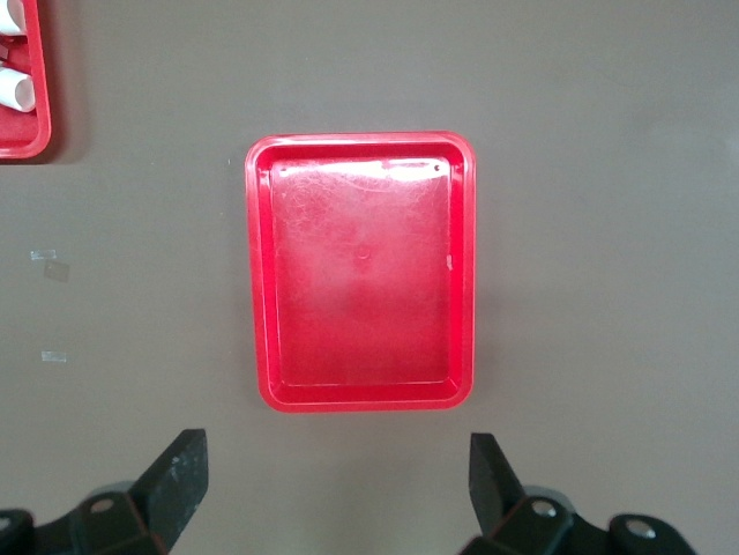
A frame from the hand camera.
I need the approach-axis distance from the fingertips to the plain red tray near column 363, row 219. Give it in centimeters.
39.7cm

